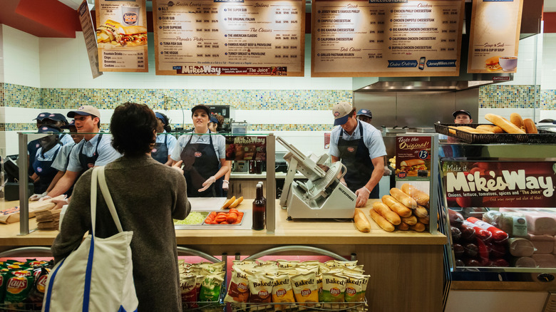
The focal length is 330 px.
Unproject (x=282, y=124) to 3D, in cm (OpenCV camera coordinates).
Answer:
(8, -56, 588)

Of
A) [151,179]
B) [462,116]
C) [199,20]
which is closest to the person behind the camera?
[151,179]

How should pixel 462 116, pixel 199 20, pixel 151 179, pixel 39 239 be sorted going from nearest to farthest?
pixel 151 179, pixel 39 239, pixel 199 20, pixel 462 116

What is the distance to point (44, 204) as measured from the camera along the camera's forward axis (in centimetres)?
204

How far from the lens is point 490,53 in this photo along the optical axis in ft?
10.00

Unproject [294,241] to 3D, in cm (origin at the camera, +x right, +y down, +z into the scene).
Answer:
(10, 50, 196)

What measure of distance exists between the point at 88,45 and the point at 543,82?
21.6 ft

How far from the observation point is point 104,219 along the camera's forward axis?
1.45 metres

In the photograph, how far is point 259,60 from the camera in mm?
3020

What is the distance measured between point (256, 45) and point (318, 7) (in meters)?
0.65

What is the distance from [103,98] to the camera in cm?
570

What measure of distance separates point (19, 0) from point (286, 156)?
13.4 feet

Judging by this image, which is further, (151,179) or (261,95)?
(261,95)

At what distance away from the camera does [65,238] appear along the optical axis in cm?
138

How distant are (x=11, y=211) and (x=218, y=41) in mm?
2023

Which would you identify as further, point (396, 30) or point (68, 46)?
point (68, 46)

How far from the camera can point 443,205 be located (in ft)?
6.49

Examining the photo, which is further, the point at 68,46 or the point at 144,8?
the point at 68,46

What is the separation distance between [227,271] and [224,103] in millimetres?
4097

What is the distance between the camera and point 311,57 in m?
3.02

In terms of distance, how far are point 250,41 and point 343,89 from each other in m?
3.13

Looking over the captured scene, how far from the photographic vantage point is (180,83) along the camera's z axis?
5742 millimetres

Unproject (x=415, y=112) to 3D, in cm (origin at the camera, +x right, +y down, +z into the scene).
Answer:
(243, -76, 586)
